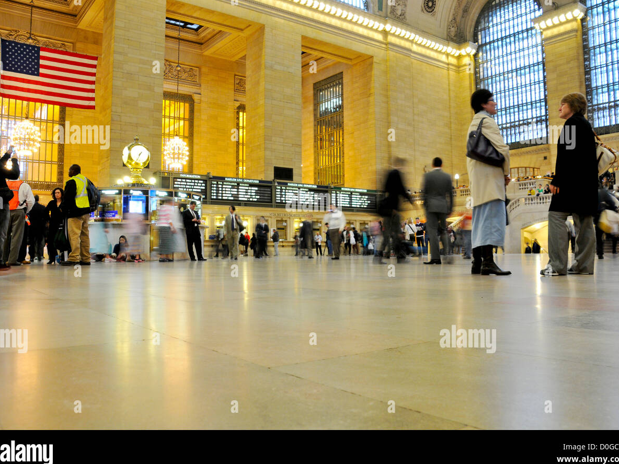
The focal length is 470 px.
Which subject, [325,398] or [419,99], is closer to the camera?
[325,398]

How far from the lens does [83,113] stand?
22396 mm

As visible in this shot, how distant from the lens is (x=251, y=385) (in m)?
1.02

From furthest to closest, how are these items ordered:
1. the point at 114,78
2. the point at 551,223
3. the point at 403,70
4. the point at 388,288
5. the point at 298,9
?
the point at 403,70 > the point at 298,9 > the point at 114,78 > the point at 551,223 > the point at 388,288

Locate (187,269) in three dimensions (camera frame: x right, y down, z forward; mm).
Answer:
(-1880, 576, 7222)

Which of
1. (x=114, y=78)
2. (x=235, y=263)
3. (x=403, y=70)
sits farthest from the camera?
(x=403, y=70)

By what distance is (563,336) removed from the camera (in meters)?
1.52

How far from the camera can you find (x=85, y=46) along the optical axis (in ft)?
74.7

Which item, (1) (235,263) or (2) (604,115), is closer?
(1) (235,263)

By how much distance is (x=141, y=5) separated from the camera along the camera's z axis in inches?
708

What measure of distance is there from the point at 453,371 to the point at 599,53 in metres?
29.4

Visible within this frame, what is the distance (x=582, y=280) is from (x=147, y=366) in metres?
3.77

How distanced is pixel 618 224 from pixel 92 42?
78.5 ft

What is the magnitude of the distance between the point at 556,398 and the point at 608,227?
7.13m

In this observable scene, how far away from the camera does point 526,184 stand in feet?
71.3

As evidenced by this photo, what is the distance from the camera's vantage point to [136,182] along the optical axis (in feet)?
40.6

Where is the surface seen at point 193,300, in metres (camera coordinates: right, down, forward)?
(-0.69, 0.41, 2.78)

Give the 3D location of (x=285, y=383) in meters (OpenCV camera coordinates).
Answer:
(-0.05, 0.34, 1.04)

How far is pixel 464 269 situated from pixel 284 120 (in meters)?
16.5

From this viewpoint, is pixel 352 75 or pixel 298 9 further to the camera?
pixel 352 75

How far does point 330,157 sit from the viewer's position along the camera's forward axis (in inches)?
1179

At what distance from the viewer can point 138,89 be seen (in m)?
17.7

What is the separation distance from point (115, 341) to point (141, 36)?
1911 cm
